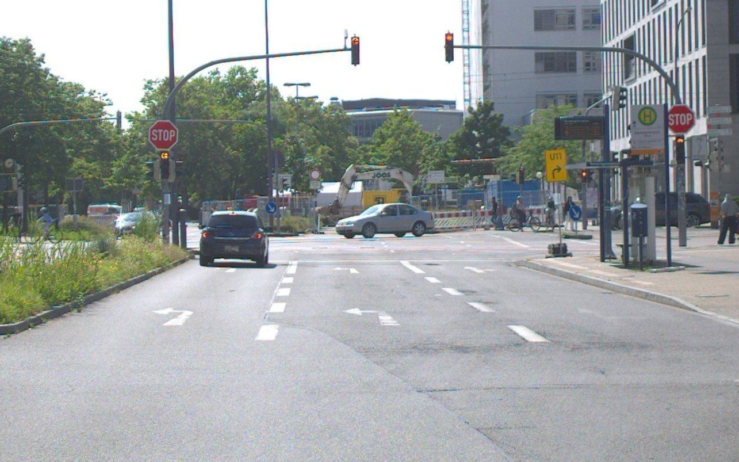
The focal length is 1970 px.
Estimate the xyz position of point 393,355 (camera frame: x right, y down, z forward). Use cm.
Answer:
(24, 127, 2008)

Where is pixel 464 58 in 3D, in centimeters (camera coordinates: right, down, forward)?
(283, -510, 5875)

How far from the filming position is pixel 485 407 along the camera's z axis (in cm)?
1530

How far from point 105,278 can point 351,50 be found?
1165 inches

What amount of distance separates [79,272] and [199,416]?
16.3 metres

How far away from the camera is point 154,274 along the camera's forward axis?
3998cm

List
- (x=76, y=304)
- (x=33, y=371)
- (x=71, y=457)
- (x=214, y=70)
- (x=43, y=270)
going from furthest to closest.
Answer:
(x=214, y=70) > (x=76, y=304) > (x=43, y=270) > (x=33, y=371) > (x=71, y=457)

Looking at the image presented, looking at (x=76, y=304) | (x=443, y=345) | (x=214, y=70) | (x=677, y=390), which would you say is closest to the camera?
(x=677, y=390)

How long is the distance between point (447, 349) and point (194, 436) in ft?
27.9

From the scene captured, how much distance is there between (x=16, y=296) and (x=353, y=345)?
5.10 m

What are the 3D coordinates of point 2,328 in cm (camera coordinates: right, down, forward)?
(-423, 111, 2260)

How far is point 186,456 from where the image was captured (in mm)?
12134

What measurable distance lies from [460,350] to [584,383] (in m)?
4.10

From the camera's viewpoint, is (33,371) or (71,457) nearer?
(71,457)

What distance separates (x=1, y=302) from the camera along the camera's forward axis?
77.1ft

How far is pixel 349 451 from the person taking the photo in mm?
12368

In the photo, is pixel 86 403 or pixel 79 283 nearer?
pixel 86 403

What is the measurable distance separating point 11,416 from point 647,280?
24764 millimetres

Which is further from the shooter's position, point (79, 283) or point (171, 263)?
point (171, 263)

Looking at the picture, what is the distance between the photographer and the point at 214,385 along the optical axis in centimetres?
1686

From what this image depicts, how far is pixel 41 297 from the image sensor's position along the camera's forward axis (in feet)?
81.5

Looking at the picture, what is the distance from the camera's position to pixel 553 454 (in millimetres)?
12416

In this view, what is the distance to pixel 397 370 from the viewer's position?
18.6m
